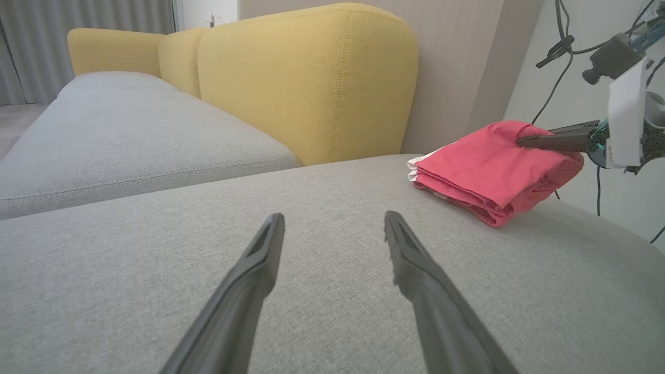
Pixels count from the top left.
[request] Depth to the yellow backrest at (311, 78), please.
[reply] 23.4 in or so.
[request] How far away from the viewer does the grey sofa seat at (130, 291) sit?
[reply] 6.4 in, roughly.
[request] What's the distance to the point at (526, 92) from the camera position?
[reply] Close to 27.5 in.
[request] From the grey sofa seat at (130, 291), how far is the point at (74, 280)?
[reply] Estimated: 1.7 in.
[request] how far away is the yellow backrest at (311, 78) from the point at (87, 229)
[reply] Looks like 20.3 in.
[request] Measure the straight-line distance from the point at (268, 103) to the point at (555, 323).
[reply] I'd say 30.7 in.
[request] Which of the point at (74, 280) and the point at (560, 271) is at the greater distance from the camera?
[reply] It would be the point at (560, 271).
